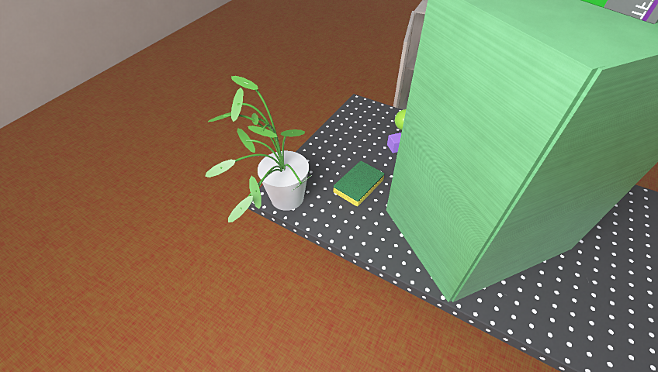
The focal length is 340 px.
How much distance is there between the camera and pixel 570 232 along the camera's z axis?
61.0cm

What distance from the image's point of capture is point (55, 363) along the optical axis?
1355 millimetres

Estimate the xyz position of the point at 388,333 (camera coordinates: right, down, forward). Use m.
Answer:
(0.252, 0.627, 1.432)

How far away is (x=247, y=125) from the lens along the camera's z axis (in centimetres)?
240.0

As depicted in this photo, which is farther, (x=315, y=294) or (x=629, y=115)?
(x=315, y=294)

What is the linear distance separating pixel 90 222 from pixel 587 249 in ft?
7.048

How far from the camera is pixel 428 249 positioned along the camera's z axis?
0.637 metres

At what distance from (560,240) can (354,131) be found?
555 mm

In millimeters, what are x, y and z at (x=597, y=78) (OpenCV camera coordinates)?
(229, -92, 289)

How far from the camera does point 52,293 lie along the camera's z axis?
155.5cm

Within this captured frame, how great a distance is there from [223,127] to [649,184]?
2.709 meters

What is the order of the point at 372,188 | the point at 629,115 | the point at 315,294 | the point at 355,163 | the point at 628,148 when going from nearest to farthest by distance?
the point at 629,115 < the point at 628,148 < the point at 372,188 < the point at 355,163 < the point at 315,294

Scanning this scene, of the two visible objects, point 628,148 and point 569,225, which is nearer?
point 628,148

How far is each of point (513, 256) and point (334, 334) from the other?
103.9 cm

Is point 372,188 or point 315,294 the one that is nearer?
point 372,188

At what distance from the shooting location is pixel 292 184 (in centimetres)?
69.3

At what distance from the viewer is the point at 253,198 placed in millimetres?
596

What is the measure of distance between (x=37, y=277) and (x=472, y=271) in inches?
77.15

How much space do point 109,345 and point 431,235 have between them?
1.468 m

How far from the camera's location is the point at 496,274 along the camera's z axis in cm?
61.0

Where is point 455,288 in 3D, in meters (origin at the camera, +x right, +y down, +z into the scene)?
(0.220, 0.179, 0.587)

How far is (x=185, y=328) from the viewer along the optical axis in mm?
1449

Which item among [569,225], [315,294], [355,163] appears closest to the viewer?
[569,225]
